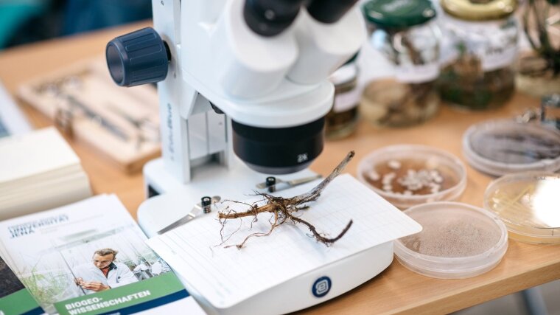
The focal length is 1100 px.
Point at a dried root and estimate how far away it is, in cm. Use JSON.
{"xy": [286, 210], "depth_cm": 88.2}
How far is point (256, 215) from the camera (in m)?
0.888
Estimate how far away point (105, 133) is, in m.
1.116
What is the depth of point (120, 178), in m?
1.058
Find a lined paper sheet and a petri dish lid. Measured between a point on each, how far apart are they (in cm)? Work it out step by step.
Lined paper sheet: at (281, 245), depth ≈ 85.6 cm
Petri dish lid: at (453, 241), depth ≈ 90.8 cm
Gap across the image ≈ 14.3 cm
Depth gap = 90.8 - 85.6 = 5.2 cm
Distance = sqrt(gap across the image^2 + depth gap^2) = sqrt(14.3^2 + 5.2^2) = 15.2 cm
